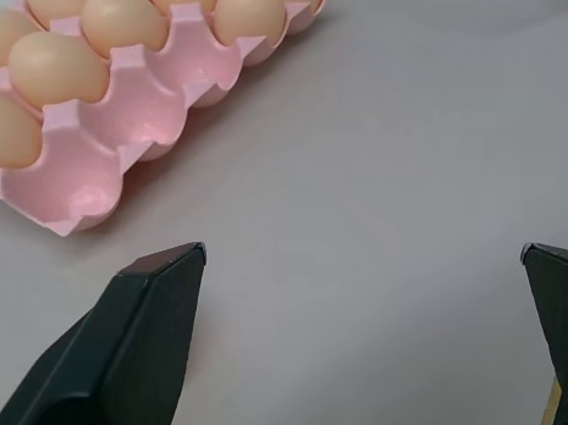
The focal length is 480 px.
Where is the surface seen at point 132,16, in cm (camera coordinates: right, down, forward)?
(-7.8, -10.1, 25.7)

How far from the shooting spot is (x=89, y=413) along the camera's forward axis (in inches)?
2.31

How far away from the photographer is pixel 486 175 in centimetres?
25.1

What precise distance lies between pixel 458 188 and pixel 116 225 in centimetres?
17.2

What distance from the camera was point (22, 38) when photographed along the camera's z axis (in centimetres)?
23.8

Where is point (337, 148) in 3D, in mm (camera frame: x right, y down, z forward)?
(29, -35, 262)

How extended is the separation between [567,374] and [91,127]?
0.725 feet

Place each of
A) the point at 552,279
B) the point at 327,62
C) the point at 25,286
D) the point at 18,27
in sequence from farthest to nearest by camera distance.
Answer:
the point at 327,62 > the point at 18,27 > the point at 25,286 > the point at 552,279

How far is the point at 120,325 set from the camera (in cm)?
6.6

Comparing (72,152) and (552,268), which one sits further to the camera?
(72,152)

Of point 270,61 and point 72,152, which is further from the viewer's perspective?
point 270,61

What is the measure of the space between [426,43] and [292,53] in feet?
0.293

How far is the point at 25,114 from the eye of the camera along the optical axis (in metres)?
0.233

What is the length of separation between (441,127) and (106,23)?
187 millimetres

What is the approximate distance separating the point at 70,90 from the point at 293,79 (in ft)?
0.406

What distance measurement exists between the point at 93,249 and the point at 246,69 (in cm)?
14.4

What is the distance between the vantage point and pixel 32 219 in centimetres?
21.6

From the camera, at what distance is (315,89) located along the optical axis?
290 millimetres

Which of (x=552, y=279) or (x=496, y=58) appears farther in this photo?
(x=496, y=58)

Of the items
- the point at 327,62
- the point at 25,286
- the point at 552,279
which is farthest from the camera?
the point at 327,62

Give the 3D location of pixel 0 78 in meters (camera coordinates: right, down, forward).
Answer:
(-0.137, -0.065, 0.245)

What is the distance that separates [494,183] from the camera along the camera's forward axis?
0.813ft

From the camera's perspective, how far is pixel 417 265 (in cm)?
21.8
